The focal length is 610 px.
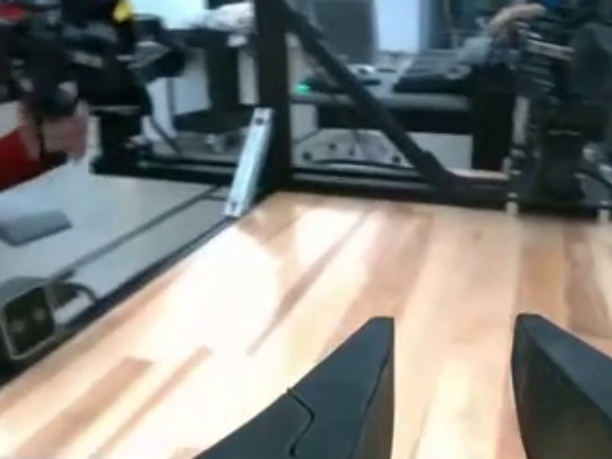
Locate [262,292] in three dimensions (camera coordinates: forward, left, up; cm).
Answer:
(60.4, 3.9, -6.1)

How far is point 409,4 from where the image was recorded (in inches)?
176.42

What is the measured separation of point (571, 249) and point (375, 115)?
359mm

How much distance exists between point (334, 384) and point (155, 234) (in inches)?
28.47

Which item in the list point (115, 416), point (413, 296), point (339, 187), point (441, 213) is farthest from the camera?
point (339, 187)

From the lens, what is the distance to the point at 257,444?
0.063 m

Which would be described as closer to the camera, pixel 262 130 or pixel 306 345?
pixel 306 345

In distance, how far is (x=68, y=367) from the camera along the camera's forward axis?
1.633 feet

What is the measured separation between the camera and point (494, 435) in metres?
0.387

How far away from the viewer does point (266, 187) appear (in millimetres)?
923

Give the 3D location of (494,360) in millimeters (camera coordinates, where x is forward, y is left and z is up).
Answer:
(468, -150, -104)

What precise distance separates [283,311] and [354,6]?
14.345 ft

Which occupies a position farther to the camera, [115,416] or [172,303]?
[172,303]

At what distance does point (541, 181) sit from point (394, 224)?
19.5 cm

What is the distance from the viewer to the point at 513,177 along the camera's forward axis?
786 millimetres

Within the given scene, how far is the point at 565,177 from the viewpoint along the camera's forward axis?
735mm

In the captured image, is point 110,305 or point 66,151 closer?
point 110,305

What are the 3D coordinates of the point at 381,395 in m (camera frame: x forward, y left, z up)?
(0.080, -0.010, -0.022)

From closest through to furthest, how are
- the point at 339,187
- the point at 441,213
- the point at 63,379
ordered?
the point at 63,379, the point at 441,213, the point at 339,187

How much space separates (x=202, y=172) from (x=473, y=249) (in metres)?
0.462

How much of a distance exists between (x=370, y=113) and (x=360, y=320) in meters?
0.436

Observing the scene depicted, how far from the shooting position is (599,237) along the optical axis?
68.3cm

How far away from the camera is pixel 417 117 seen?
4.460 ft
